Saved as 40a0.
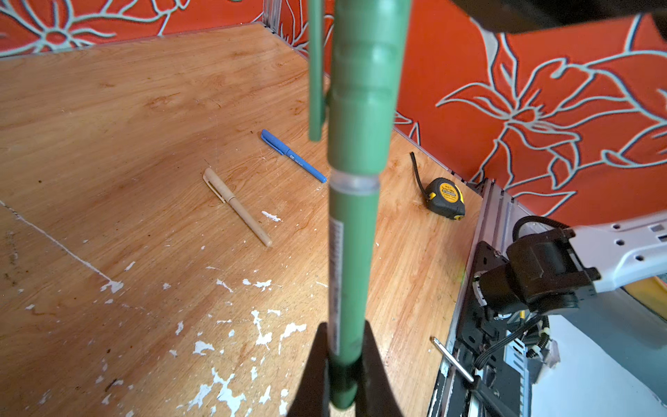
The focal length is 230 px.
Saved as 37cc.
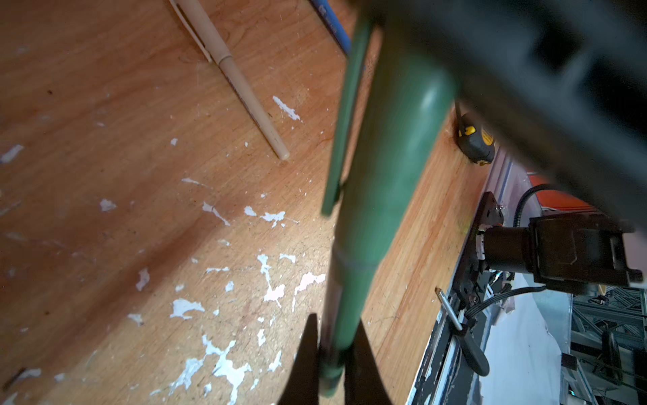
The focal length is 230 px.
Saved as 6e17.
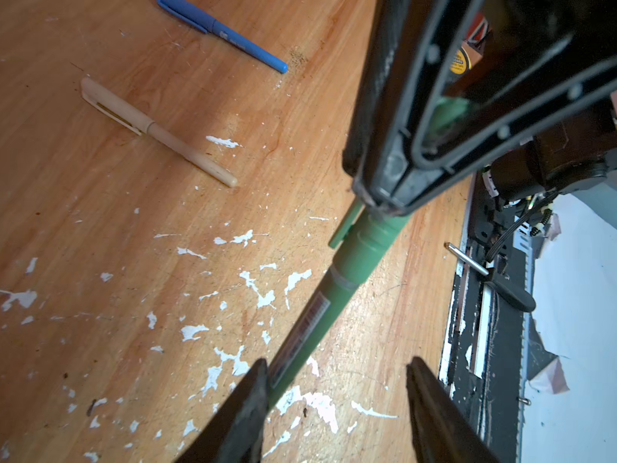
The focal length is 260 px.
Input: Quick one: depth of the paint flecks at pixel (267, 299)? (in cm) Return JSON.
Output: {"answer_cm": 23.9}
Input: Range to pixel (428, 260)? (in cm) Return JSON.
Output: {"answer_cm": 29.3}
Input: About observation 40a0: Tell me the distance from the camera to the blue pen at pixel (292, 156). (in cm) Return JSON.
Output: {"answer_cm": 40.0}
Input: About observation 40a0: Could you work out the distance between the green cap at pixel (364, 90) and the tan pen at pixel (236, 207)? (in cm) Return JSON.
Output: {"answer_cm": 31.2}
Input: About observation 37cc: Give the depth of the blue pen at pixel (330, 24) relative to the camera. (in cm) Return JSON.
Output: {"answer_cm": 23.6}
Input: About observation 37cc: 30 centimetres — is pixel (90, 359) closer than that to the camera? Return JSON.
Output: {"answer": true}
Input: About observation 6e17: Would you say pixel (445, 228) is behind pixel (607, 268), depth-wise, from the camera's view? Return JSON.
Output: {"answer": false}
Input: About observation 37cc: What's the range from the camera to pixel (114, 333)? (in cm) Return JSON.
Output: {"answer_cm": 12.6}
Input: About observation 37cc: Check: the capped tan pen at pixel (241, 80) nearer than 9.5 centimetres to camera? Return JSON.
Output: {"answer": false}
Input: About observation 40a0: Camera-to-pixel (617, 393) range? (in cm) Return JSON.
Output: {"answer_cm": 37.3}
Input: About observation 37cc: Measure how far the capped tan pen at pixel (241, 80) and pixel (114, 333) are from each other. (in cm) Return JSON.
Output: {"answer_cm": 16.9}
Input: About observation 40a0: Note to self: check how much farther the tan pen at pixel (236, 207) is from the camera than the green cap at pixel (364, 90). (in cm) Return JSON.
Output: {"answer_cm": 27.6}
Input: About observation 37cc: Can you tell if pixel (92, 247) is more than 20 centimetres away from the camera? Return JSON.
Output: {"answer": false}
